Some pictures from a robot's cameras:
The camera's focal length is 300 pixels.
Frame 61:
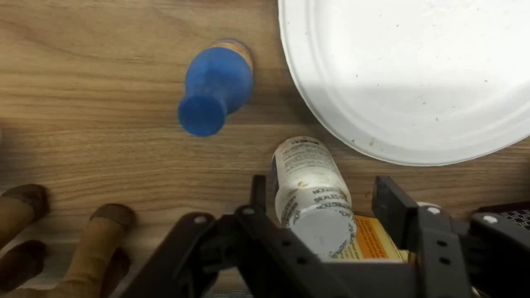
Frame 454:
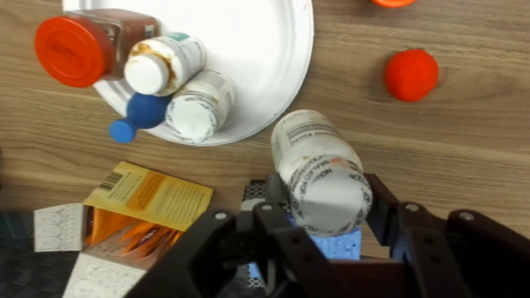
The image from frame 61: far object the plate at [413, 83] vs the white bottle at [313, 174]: plate
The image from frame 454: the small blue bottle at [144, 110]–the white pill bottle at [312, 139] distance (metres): 0.138
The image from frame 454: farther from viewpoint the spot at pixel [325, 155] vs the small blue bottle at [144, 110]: small blue bottle at [144, 110]
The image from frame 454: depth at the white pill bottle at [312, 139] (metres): 0.163
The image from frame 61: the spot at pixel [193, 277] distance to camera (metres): 0.096
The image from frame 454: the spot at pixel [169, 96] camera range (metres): 0.253
